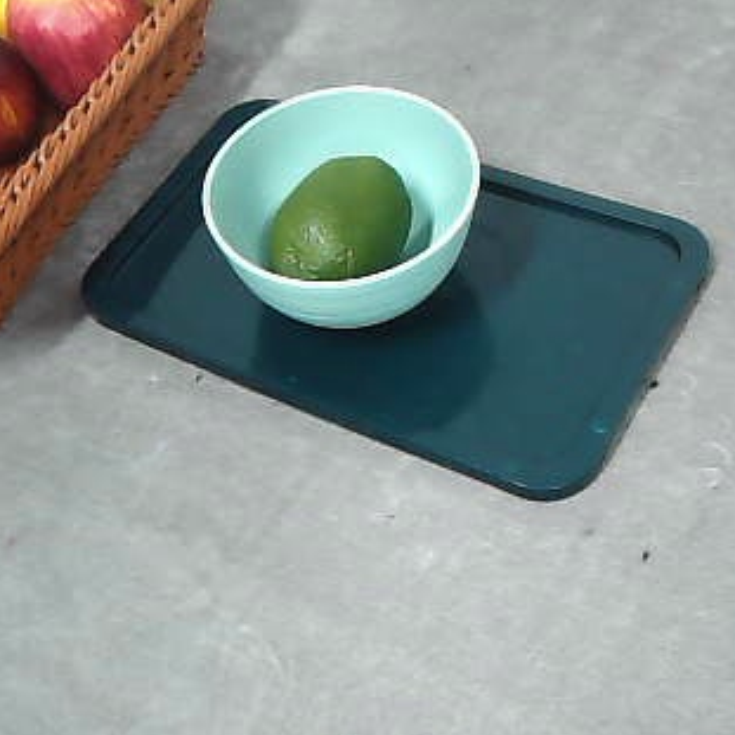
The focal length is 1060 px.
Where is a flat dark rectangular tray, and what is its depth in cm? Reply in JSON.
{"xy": [573, 339], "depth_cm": 47.3}
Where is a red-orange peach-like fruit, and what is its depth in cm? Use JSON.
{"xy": [74, 17], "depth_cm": 52.3}
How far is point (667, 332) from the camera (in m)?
0.465
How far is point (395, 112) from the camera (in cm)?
48.5
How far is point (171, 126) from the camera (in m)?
0.582
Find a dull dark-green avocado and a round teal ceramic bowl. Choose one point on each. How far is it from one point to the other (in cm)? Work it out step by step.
Dull dark-green avocado: pixel (341, 218), depth ≈ 45.9 cm
Round teal ceramic bowl: pixel (426, 157), depth ≈ 48.5 cm
Offset across the image ≈ 5.2 cm
Depth offset = 48.5 - 45.9 = 2.6 cm
Total distance = sqrt(offset across the image^2 + depth offset^2) = sqrt(5.2^2 + 2.6^2) = 5.8 cm
